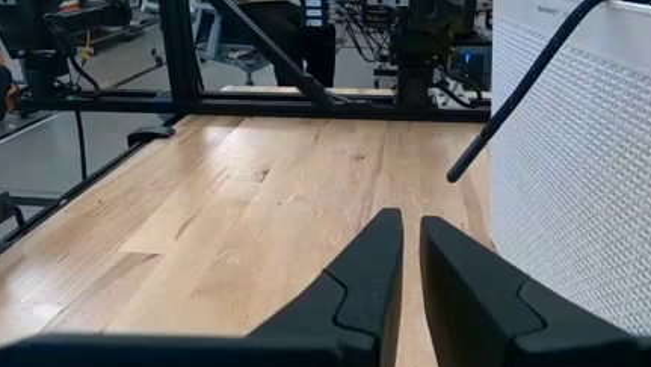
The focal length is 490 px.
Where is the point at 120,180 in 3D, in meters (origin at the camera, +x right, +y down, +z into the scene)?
(-0.232, -0.004, 0.574)

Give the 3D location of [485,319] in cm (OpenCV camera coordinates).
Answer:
(2.2, 1.8, 6.5)

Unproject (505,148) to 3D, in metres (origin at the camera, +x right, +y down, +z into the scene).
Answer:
(0.134, -0.026, 0.357)

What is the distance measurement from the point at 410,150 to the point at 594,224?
40.7cm

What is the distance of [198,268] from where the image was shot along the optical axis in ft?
1.35

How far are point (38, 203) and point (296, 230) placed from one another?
28.3 cm

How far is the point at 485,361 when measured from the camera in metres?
0.07

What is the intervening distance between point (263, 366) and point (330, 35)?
2.23 m

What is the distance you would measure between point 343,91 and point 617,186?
2.243 feet

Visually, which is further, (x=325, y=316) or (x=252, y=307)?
(x=252, y=307)

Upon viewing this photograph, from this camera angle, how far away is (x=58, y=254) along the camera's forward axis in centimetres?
43.6

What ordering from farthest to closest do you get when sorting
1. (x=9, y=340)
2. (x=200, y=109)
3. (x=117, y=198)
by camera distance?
(x=200, y=109) → (x=117, y=198) → (x=9, y=340)

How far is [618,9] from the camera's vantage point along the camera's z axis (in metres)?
0.18

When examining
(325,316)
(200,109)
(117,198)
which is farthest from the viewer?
(200,109)

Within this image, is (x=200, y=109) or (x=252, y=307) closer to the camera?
(x=252, y=307)

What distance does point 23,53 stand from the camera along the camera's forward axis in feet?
2.72

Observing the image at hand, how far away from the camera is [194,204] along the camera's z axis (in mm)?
514

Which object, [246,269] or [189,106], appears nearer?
[246,269]

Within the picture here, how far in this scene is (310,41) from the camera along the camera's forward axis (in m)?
2.19

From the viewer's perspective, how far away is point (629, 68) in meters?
0.18

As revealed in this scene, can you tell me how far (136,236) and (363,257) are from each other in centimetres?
42.0

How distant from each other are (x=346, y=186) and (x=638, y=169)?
0.37 metres

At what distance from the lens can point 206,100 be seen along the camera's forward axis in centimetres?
80.6
